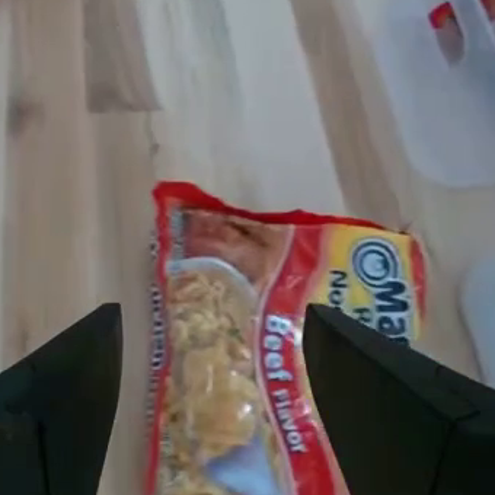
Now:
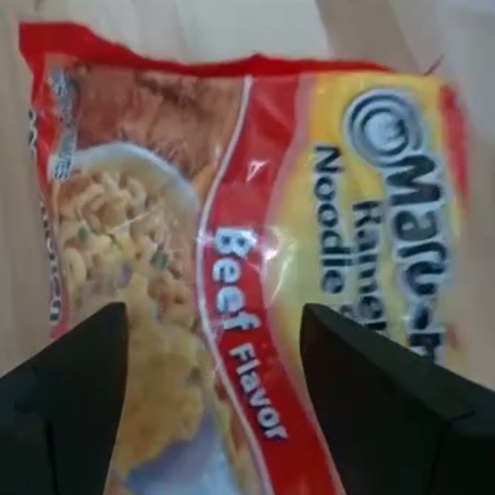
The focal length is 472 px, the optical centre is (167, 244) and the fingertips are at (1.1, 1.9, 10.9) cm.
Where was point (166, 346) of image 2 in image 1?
[234, 386]
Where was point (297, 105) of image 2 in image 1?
[321, 244]
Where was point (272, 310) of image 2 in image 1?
[299, 370]
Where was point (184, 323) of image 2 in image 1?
[245, 372]
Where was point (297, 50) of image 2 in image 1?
[323, 207]
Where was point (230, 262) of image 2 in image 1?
[275, 338]
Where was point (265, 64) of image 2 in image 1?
[303, 217]
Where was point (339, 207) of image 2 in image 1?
[344, 309]
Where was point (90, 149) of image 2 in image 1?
[192, 259]
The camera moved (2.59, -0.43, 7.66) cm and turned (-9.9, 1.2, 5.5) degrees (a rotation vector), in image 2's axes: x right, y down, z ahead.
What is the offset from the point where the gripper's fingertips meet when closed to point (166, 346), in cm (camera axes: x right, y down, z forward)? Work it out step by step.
In image 1: (234, 386)
Lens distortion: small
Without the rotation = (234, 386) rotated by (9.9, -1.2, -5.5) degrees = (231, 294)
Parallax in x = 231 - 166 = 65 px
Pixels from centre = 231 - 167 = 64 px
Depth = (focal length · move right - pixels from centre · move ahead) / parallax = (472 · 2.59 - 64 · 7.66) / 65 = (1222.48 - 490.24) / 65 = 732.24 / 65 = 11.3 cm
Right of the camera = (x - centre x) · depth / focal length = (166 - 167) · 11.3 / 472 = 0.0 cm
Down from the camera = (y - centre y) · depth / focal length = (346 - 244) · 11.3 / 472 = 2.4 cm
From the fingertips = (right, down, depth) - fingertips = (0.0, 2.4, 11.3) - (1.1, 1.9, 10.9) = (-1.1, 0.5, 0.4) cm
Between the fingers? yes
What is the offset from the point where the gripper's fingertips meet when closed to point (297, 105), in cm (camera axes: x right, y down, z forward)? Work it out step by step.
In image 1: (321, 244)
Lens distortion: small
Without the rotation = (321, 244) rotated by (9.9, -1.2, -5.5) degrees = (308, 147)
Parallax in y = 147 - 105 = 42 px
Pixels from centre = 147 - 244 = -97 px
Depth = (focal length · move down - pixels from centre · move ahead) / parallax = (472 · (-0.43) - (-97) · 7.66) / 42 = (-202.96 - (-743.02)) / 42 = 540.06 / 42 = 12.9 cm
Right of the camera = (x - centre x) · depth / focal length = (297 - 167) · 12.9 / 472 = 3.6 cm
Down from the camera = (y - centre y) · depth / focal length = (105 - 244) · 12.9 / 472 = -3.8 cm
From the fingertips = (right, down, depth) - fingertips = (3.6, -3.8, 12.9) - (1.1, 1.9, 10.9) = (2.5, -5.7, 2.0) cm
Between the fingers? no
